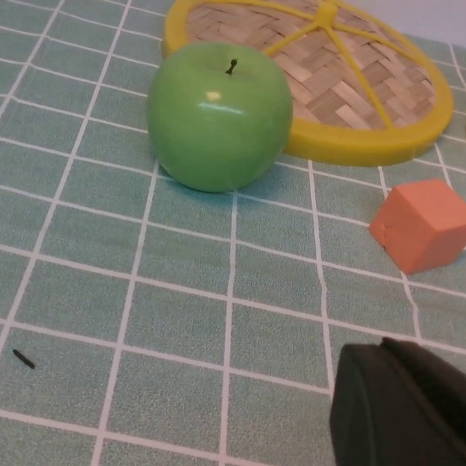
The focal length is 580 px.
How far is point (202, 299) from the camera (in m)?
0.273
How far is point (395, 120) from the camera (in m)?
0.386
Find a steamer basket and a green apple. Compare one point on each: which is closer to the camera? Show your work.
Steamer basket: at (368, 86), depth ≈ 39.4 cm
Green apple: at (219, 104), depth ≈ 27.9 cm
Compare the depths: 27.9 < 39.4
Answer: green apple
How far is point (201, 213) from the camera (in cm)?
31.4
